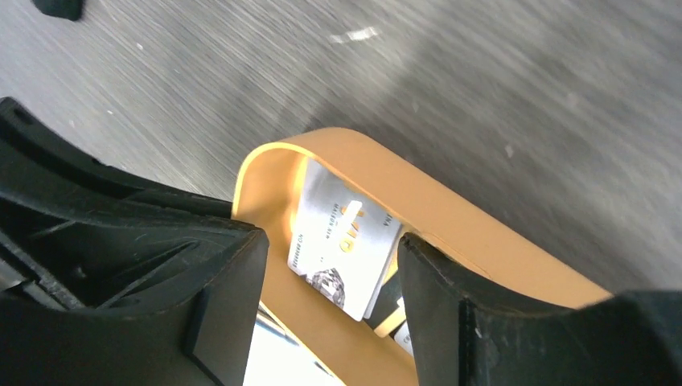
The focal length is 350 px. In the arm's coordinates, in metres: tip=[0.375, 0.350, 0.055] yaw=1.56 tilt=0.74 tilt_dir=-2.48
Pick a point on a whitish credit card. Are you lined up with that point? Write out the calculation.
Whitish credit card: pixel (347, 229)
Spot straight below the gripper: (348, 225)
Offset right in the picture ≈ -0.001 m
Offset up in the picture ≈ -0.002 m
Picture right, in the arm's axes = (cos(yaw), sin(yaw)) = (cos(1.56), sin(1.56)) = (0.011, 1.000)
Picture up, in the arm's axes = (-sin(yaw), cos(yaw)) = (-1.000, 0.011)
Move = offset right * picture right + offset up * picture up = -0.001 * (0.011, 1.000) + (-0.002) * (-1.000, 0.011) = (0.002, -0.001) m
New position = tip + move = (0.375, 0.350) + (0.002, -0.001) = (0.377, 0.349) m
Length of the move = sqrt(0.002^2 + (-0.001)^2) = 0.002 m
Lined up (within 0.02 m)? 0.002 < 0.02, so yes
